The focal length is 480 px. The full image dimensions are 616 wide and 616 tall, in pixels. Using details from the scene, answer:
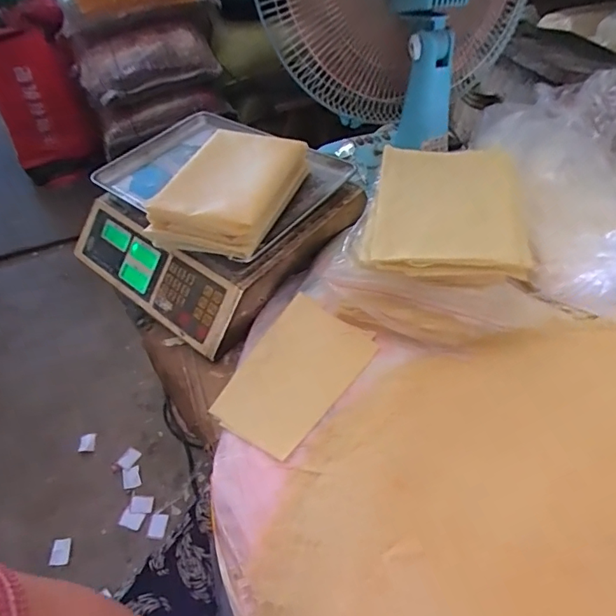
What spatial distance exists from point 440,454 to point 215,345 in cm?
30.8

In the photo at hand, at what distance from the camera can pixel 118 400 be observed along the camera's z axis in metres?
1.11

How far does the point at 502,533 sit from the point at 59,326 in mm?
1190

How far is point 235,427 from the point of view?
48.9 cm

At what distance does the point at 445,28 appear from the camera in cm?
64.6

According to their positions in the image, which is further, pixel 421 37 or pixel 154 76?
pixel 154 76

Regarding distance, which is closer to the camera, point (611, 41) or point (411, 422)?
point (411, 422)

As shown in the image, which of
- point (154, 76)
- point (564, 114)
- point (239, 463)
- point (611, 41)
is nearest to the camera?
point (239, 463)

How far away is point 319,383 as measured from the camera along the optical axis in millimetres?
518

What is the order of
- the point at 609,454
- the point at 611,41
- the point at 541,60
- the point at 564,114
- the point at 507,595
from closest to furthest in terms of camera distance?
the point at 507,595
the point at 609,454
the point at 564,114
the point at 541,60
the point at 611,41

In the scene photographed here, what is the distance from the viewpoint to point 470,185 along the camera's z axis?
55.6 centimetres

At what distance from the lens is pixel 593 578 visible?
0.36m

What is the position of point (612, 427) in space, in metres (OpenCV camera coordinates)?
(0.259, 0.102, 0.405)

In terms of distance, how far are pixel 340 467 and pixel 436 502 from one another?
0.09 meters

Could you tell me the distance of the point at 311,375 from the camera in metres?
0.53

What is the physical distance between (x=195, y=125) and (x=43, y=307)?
2.735 feet

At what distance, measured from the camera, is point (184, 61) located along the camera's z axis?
1.41 meters

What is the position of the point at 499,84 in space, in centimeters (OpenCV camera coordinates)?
(35.3, -41.1, 88.2)

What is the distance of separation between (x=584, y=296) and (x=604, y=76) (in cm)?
33.8

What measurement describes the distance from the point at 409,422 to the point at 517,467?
0.10 m

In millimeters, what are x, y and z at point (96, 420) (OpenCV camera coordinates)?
(-481, 255, 1077)

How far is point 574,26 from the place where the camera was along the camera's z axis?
1100mm
